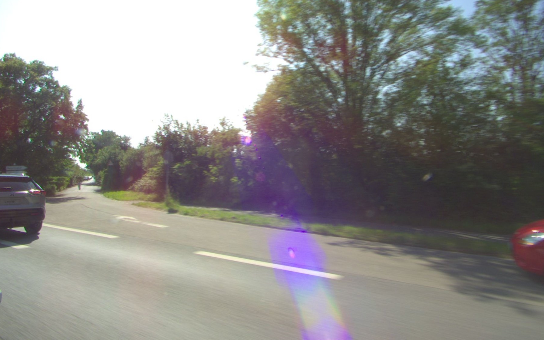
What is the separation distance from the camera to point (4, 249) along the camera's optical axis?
20.6 ft

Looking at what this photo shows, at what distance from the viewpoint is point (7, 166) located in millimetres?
23786

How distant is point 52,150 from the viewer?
102 feet

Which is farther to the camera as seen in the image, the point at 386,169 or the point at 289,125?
the point at 289,125

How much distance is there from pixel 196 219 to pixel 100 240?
471 centimetres

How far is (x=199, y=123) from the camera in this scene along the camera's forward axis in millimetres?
23956

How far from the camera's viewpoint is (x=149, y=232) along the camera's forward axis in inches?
344

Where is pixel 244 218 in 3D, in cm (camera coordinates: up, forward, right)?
(-181, 1157, -108)

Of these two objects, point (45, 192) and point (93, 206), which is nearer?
point (45, 192)

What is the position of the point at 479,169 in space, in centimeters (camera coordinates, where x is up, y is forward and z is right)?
(3, 1150, 790)

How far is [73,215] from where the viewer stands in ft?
40.9

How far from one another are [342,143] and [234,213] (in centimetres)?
567

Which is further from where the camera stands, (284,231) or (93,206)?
(93,206)

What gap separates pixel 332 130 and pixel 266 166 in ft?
17.0

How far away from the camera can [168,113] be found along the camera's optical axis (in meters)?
25.8

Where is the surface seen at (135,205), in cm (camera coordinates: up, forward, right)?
(-208, 1799, -840)

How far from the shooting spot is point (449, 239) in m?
7.92

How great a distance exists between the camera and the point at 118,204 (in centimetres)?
1896

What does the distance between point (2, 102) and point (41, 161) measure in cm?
841

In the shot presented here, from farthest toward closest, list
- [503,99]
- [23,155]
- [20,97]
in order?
[23,155] > [20,97] > [503,99]

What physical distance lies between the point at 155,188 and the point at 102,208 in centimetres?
1011

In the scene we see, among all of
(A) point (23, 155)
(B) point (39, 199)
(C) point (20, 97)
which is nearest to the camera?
(B) point (39, 199)

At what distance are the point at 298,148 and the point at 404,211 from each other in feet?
19.9
